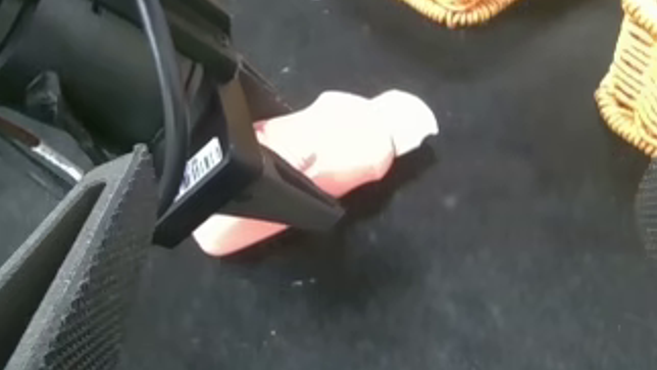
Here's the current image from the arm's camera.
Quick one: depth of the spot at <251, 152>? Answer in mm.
216 millimeters or so.
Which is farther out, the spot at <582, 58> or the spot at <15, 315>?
The spot at <582, 58> is farther.
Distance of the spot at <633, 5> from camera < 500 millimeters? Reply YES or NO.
YES
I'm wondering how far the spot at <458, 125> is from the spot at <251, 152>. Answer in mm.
About 130 millimeters.
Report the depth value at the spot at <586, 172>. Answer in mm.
Looks like 286 millimeters.
